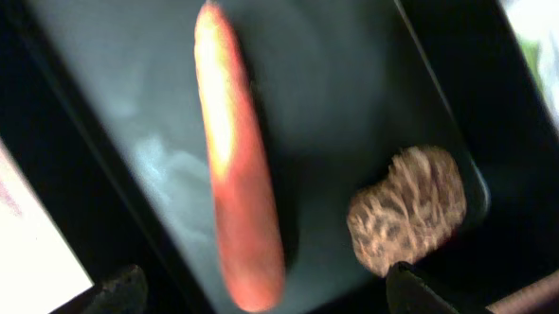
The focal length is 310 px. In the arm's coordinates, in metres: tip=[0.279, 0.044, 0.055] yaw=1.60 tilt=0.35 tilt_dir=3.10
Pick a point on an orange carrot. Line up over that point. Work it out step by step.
Orange carrot: pixel (250, 250)
Spot straight below the gripper: (261, 233)
Offset right in the picture ≈ -0.004 m
Offset up in the picture ≈ -0.008 m
Picture right, in the arm's axes = (cos(yaw), sin(yaw)) = (cos(1.60), sin(1.60)) = (-0.029, 1.000)
Picture up, in the arm's axes = (-sin(yaw), cos(yaw)) = (-1.000, -0.029)
Move = offset right × picture right + offset up × picture up = -0.004 × (-0.029, 1.000) + (-0.008) × (-1.000, -0.029) = (0.008, -0.004) m
Goal = tip + move = (0.279, 0.044) + (0.008, -0.004) = (0.287, 0.040) m
Distance to move = √(0.008² + (-0.004)²) = 0.009 m
Already lined up (within 0.02 m)? 0.009 < 0.02, so yes
